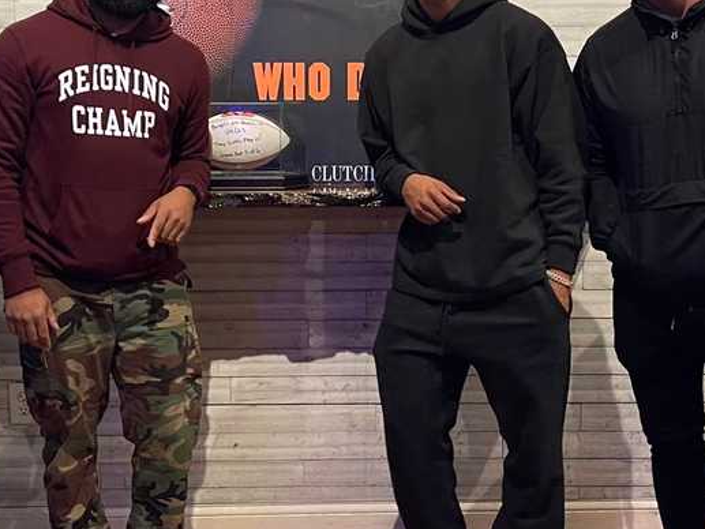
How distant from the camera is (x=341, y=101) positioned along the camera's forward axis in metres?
2.97

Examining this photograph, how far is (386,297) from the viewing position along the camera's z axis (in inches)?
119

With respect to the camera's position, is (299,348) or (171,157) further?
(299,348)

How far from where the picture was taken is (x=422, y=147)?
2571mm

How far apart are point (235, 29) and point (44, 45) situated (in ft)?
2.08

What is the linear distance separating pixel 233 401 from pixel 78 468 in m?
0.71

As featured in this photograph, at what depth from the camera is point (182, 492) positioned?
8.91 ft

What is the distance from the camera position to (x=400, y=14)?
296cm

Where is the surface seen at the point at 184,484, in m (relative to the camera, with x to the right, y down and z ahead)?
(-0.43, 0.56, 2.72)

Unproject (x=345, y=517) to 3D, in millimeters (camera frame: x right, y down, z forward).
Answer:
(-22, 776, 3262)

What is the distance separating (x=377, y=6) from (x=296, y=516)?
1.54 meters

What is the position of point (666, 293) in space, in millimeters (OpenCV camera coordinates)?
(719, 67, 2442)

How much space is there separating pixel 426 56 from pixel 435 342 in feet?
2.29

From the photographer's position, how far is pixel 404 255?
265 cm

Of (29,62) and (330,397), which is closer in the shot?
(29,62)

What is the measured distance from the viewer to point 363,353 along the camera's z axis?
10.6ft

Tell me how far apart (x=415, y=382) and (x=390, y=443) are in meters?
0.19

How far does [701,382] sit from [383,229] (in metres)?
1.02

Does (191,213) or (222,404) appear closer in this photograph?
(191,213)

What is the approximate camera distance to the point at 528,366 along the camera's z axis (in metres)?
2.57

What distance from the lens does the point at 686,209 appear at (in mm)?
2401
